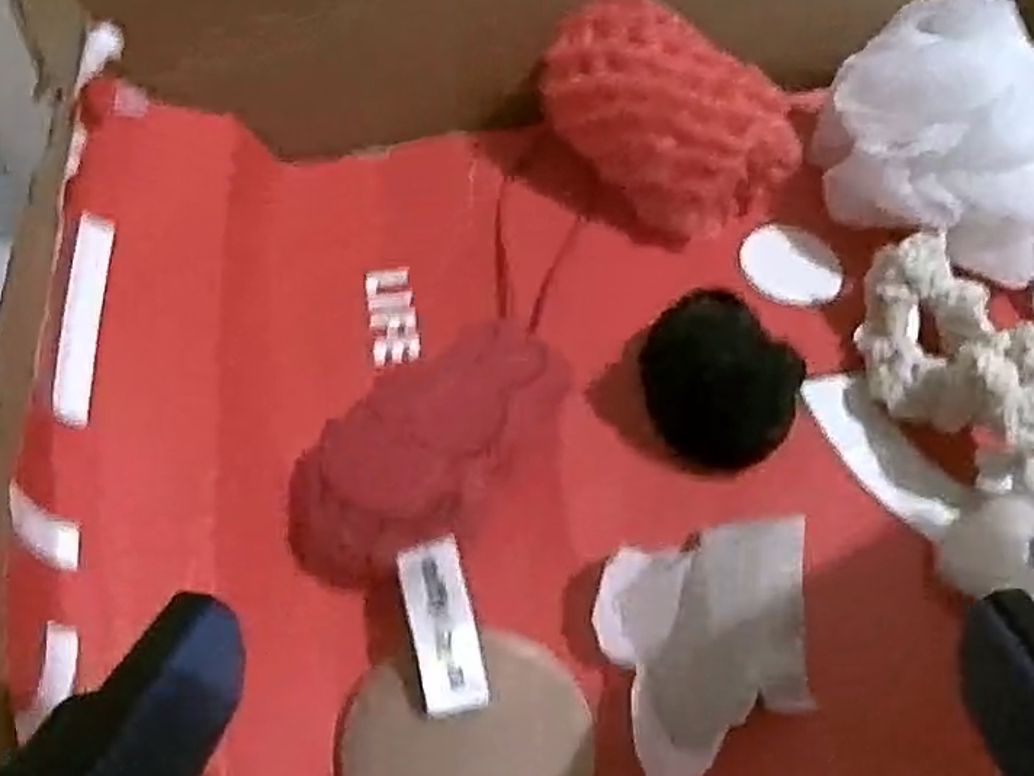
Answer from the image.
Question: With pixel x growing to the right, is the x of the small tag near (x=443, y=632) minus the x of the black ball near (x=721, y=380) positive or negative?
Answer: negative

Question: Measuring how far the small tag near (x=443, y=632) is from the black ball near (x=721, y=380), with the tape's end hooked on the black ball near (x=721, y=380), which way does the tape run across the photo: left or right?
Answer: left

Question: Bucketing x into two bins where bin 0 is the right half, which does the part of the crumpled white paper near (x=721, y=648) fall in, column 0 or column 1?
Answer: column 0

Question: Should the operator aim the camera further right or left to frame the crumpled white paper near (x=721, y=648) in the middle?
Answer: right

Question: Scanning the photo from top to bottom, which of the black ball near (x=721, y=380) or the small tag near (x=443, y=632) would you reach last?
Answer: the small tag

